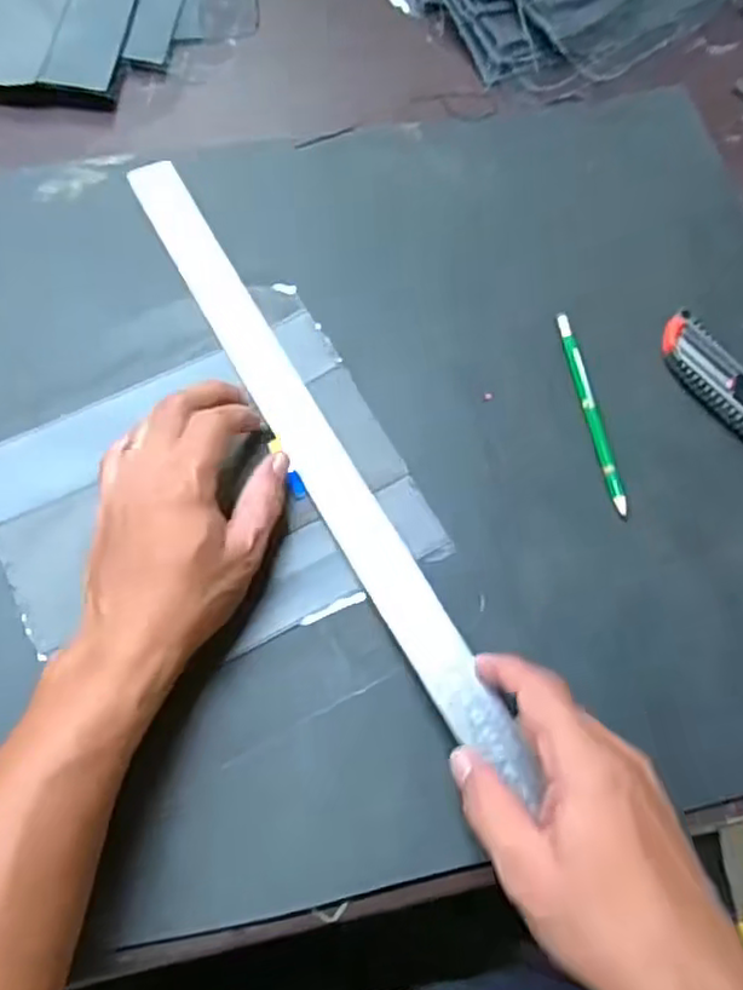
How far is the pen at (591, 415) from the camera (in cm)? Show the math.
Edge pixels: (561, 313), (625, 519)
Physical size across the line of sight ≈ 13.0 cm
Size in the image = √((625 − 561)² + (519 − 313)²) = 216 px
Focal length ≈ 780 px
Distance = focal length × physical size / size in the image = 780 × 13.0 / 216 = 46.9 cm
